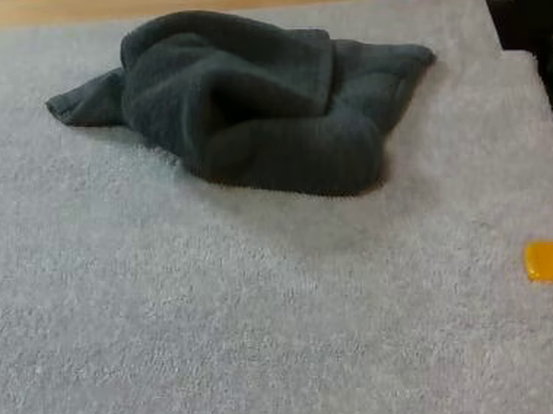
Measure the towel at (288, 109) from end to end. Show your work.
True size: about 19.6 cm
Edges: (97, 78), (393, 126)
Apparent size = sqrt((393 - 97)^2 + (126 - 78)^2) = 300 px
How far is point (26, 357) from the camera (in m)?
0.443
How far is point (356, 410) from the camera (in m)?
0.397
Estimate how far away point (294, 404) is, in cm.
40.3
